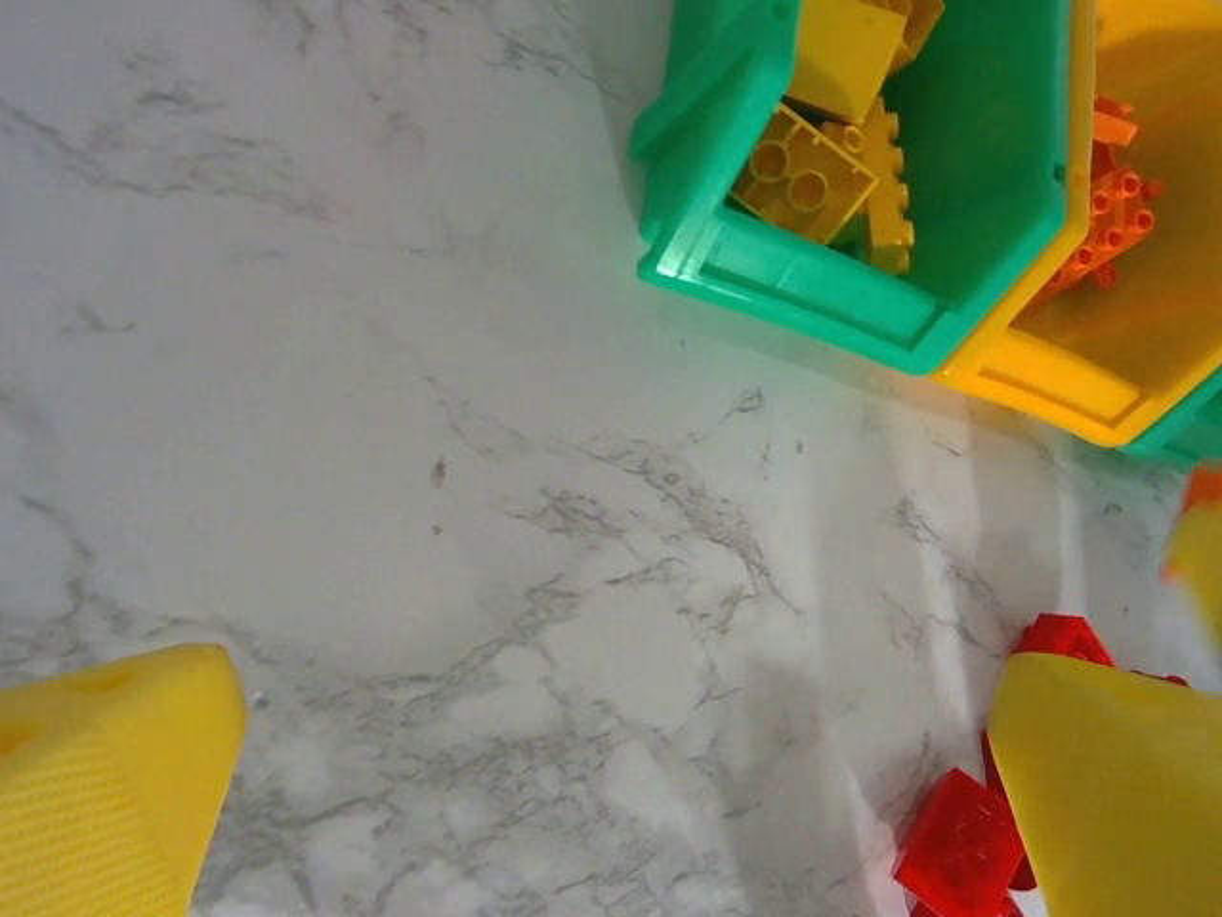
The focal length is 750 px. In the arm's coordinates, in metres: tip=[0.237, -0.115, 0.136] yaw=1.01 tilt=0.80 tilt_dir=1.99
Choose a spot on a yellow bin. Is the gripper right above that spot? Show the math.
Yellow bin: at (1152, 348)
Going straight down, the gripper lands at: (390, 610)
Gap right in the picture ≈ 0.296 m
Gap up in the picture ≈ 0.101 m
Picture right, in the arm's axes = (cos(yaw), sin(yaw)) = (cos(1.01), sin(1.01)) = (0.532, 0.847)
Picture up, in the arm's axes = (-sin(yaw), cos(yaw)) = (-0.847, 0.532)
Move = gap right × picture right + gap up × picture up = 0.296 × (0.532, 0.847) + 0.101 × (-0.847, 0.532) = (0.072, 0.304) m
Goal = tip + move = (0.237, -0.115) + (0.072, 0.304) = (0.309, 0.189) m
Length of the move = √(0.072² + 0.304²) = 0.312 m
Lined up (within 0.02 m)? 0.312 ≥ 0.02, so no
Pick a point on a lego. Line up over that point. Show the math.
Lego: at (799, 182)
Going straight down, the gripper lands at: (390, 610)
Gap right in the picture ≈ 0.117 m
Gap up in the picture ≈ 0.136 m
Picture right, in the arm's axes = (cos(yaw), sin(yaw)) = (cos(1.01), sin(1.01)) = (0.532, 0.847)
Picture up, in the arm's axes = (-sin(yaw), cos(yaw)) = (-0.847, 0.532)
Move = gap right × picture right + gap up × picture up = 0.117 × (0.532, 0.847) + 0.136 × (-0.847, 0.532) = (-0.053, 0.171) m
Goal = tip + move = (0.237, -0.115) + (-0.053, 0.171) = (0.184, 0.056) m
Length of the move = √((-0.053)² + 0.171²) = 0.179 m
Lined up to begin with (within 0.02 m)? 0.179 ≥ 0.02, so no
